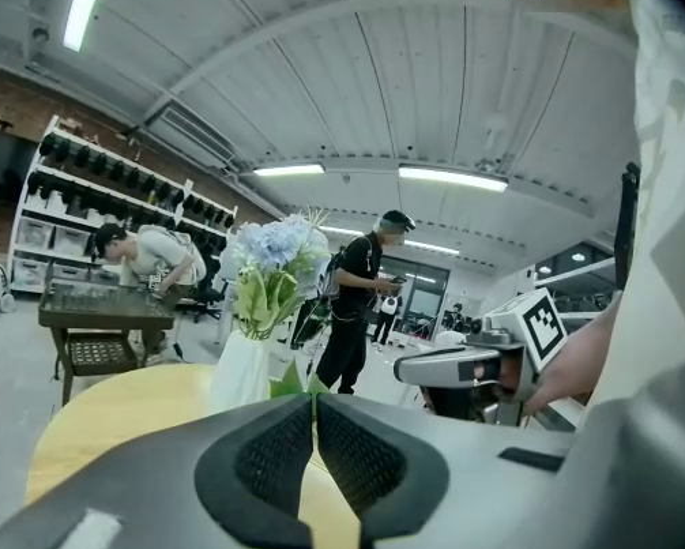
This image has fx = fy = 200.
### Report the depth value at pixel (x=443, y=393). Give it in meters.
0.2 metres

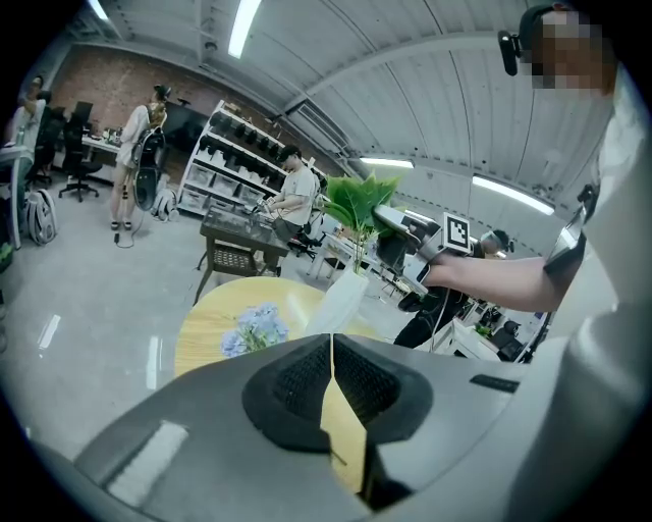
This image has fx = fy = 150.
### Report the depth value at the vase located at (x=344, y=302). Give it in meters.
0.3 metres

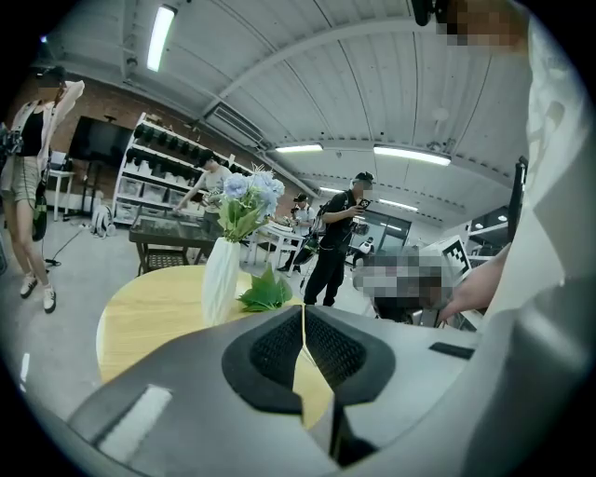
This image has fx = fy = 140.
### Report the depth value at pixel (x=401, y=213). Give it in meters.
4.4 metres

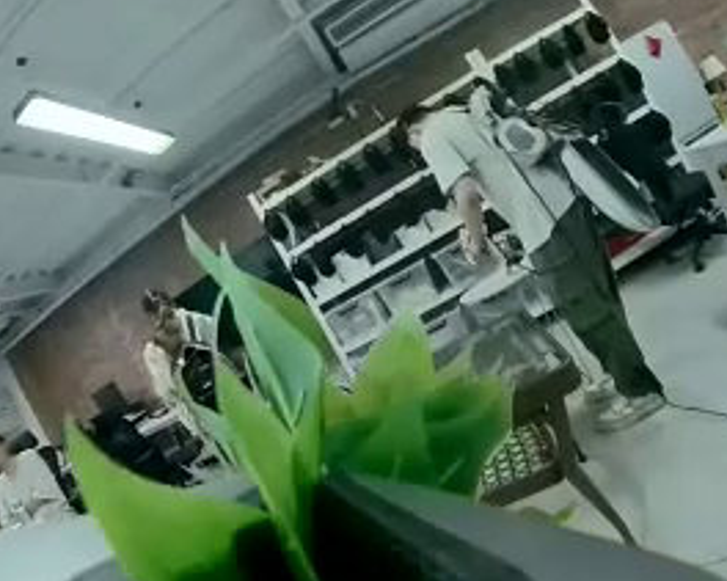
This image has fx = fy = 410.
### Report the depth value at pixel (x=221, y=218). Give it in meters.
3.8 metres

